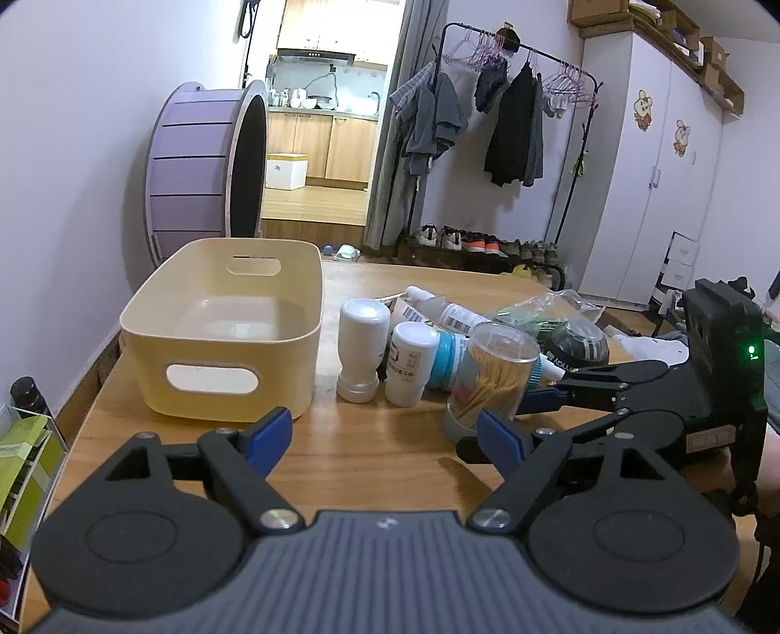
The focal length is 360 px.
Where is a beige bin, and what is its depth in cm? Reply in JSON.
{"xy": [237, 353], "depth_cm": 19.4}
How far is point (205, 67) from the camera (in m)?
1.265
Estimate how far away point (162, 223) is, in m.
0.916
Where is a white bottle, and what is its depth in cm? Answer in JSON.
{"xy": [364, 320], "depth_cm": 23.5}
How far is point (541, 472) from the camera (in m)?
0.076
